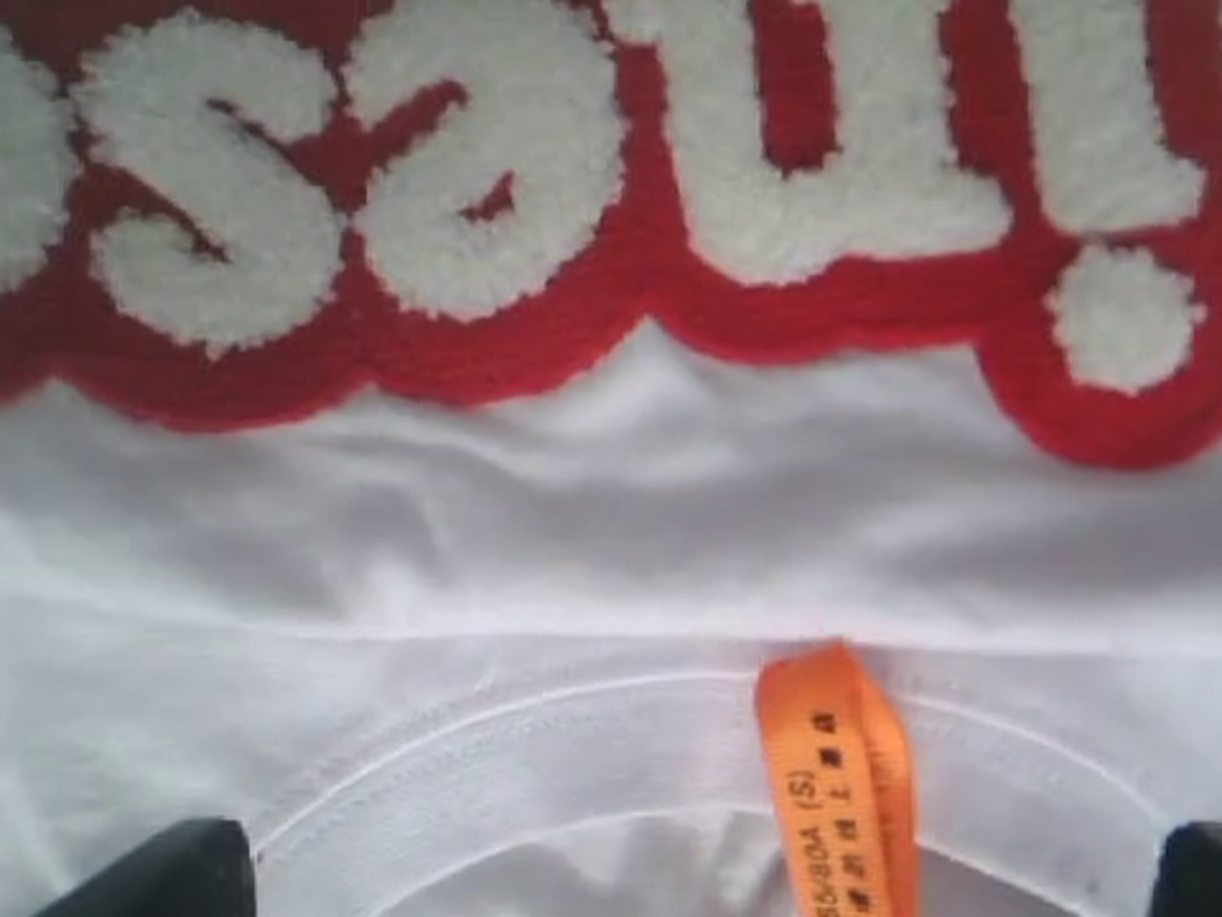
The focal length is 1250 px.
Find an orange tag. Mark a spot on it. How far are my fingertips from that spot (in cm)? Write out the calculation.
Where the fingertips would meet: pixel (697, 894), depth ≈ 12.0 cm
Orange tag: pixel (833, 732), depth ≈ 16.3 cm
Forward = object depth - fingertip depth = 16.3 - 12.0 = 4.3 cm
Right of the fingertips ≈ 1.8 cm
Down from the fingertips ≈ -1.0 cm
Straight-line distance = sqrt(forward^2 + right^2 + down^2) = sqrt(4.3^2 + 1.8^2 + (-1.0)^2) = 4.8 cm
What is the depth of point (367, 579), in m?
0.172
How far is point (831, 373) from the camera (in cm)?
16.8
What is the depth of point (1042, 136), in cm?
16.7
